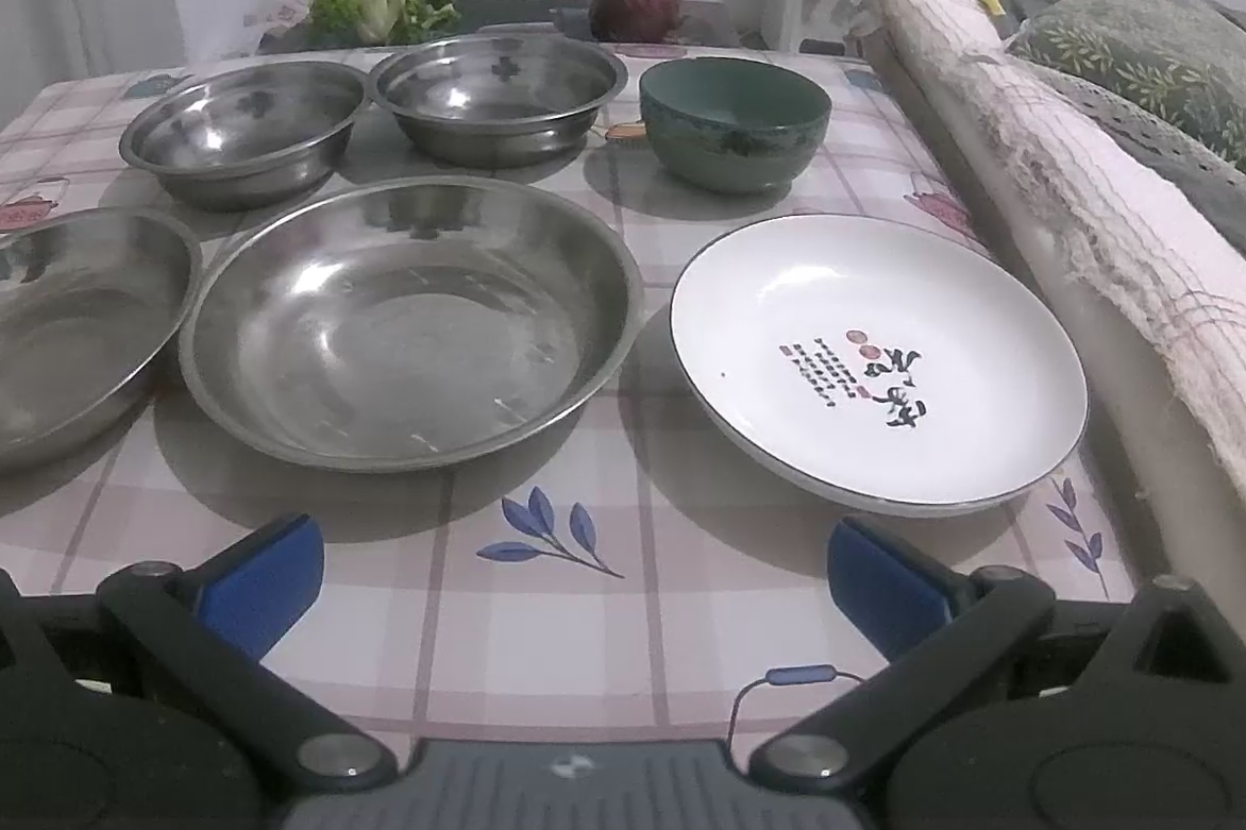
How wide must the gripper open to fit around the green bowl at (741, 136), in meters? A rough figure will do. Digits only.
0.10
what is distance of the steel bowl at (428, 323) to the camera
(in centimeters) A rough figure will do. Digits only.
36
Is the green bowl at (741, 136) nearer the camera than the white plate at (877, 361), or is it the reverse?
white plate
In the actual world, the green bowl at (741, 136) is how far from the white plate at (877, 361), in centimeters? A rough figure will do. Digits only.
15
